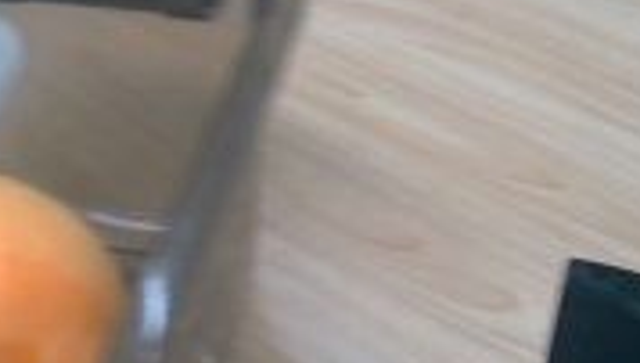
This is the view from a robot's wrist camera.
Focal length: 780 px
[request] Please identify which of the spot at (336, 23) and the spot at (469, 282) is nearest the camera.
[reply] spot at (469, 282)
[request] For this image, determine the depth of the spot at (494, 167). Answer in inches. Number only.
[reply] 14.0
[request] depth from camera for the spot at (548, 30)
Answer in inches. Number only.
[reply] 16.6
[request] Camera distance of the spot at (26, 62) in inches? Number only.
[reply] 16.0
